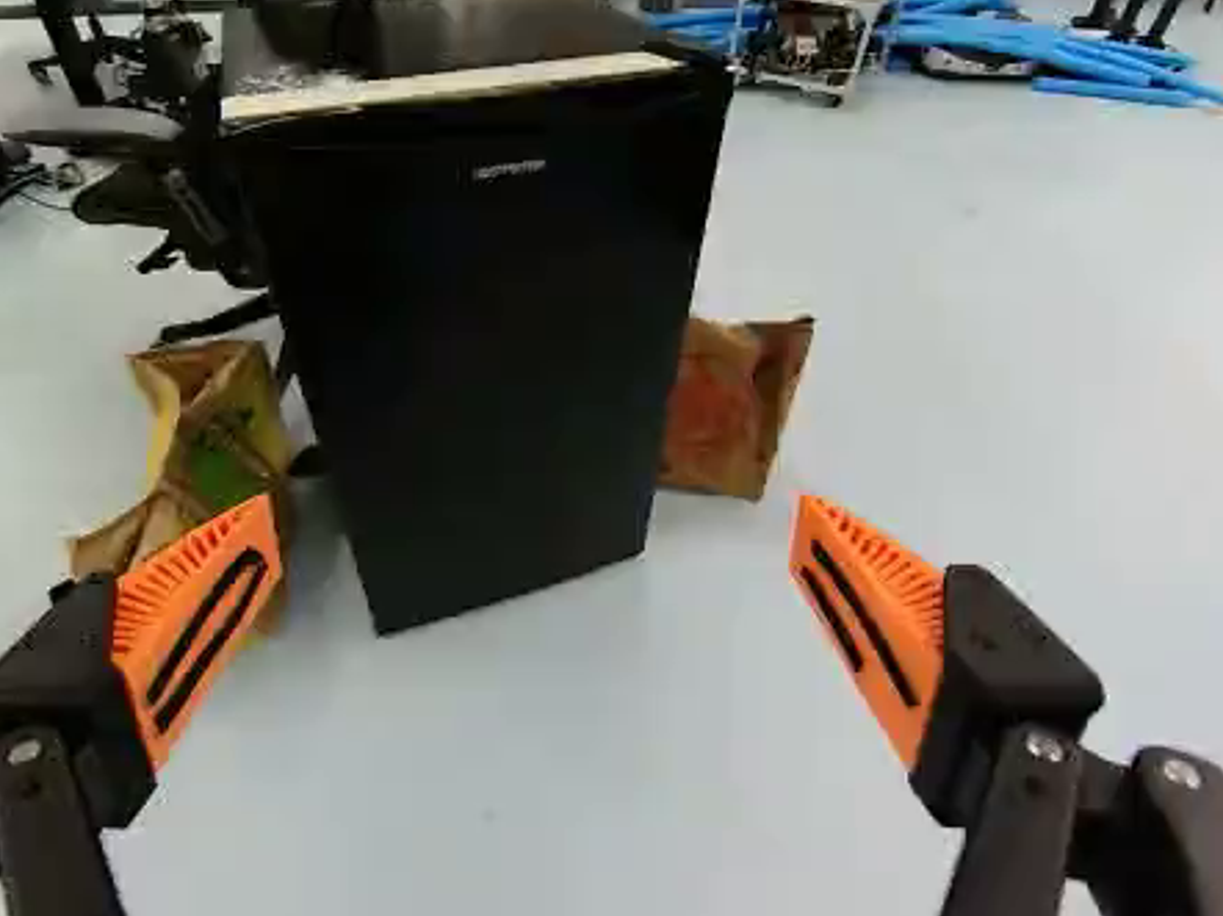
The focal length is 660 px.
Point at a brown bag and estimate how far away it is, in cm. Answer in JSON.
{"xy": [737, 380], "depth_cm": 112.5}
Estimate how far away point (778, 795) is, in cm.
86.1
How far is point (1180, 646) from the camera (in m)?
1.008
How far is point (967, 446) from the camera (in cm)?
131.6
